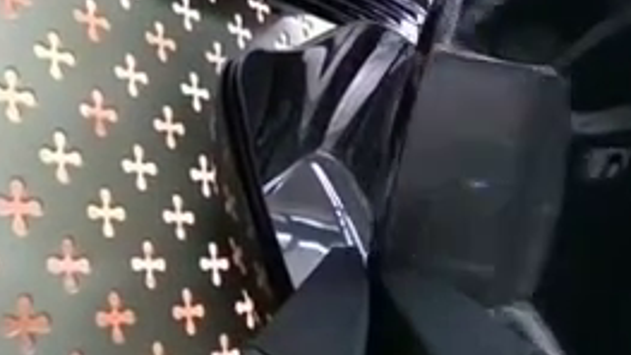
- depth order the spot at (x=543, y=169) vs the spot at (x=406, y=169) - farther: The spot at (x=543, y=169).
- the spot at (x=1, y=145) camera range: 11.0 centimetres.
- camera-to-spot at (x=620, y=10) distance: 14.1 centimetres.
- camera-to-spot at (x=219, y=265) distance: 14.1 centimetres.
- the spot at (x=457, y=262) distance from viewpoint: 12.8 centimetres.
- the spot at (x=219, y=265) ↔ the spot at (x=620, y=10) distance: 8.6 centimetres.
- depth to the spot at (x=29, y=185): 11.2 centimetres.
